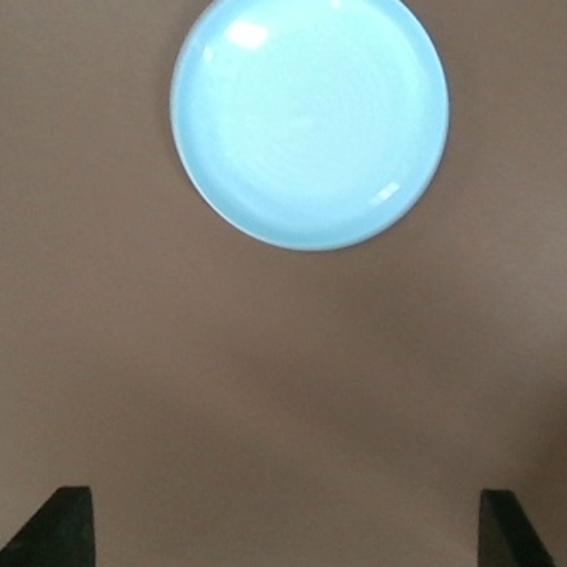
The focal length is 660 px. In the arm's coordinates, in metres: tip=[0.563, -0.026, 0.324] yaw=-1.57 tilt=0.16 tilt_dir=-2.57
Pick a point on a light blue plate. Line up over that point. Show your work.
Light blue plate: at (312, 102)
Going straight down, the gripper lands at: (272, 263)
Gap right in the image ~ 0.031 m
Gap up in the image ~ 0.114 m
Image right, in the arm's axes = (cos(yaw), sin(yaw)) = (cos(-1.57), sin(-1.57)) = (0.001, -1.000)
Image up, in the arm's axes = (-sin(yaw), cos(yaw)) = (1.000, 0.001)
Move = gap right * image right + gap up * image up = 0.031 * (0.001, -1.000) + 0.114 * (1.000, 0.001) = (0.114, -0.031) m
Target = tip + move = (0.563, -0.026) + (0.114, -0.031) = (0.677, -0.057) m
Length of the move = sqrt(0.114**2 + (-0.031)**2) = 0.118 m
Lined up already (within 0.02 m)? 0.118 >= 0.02, so no
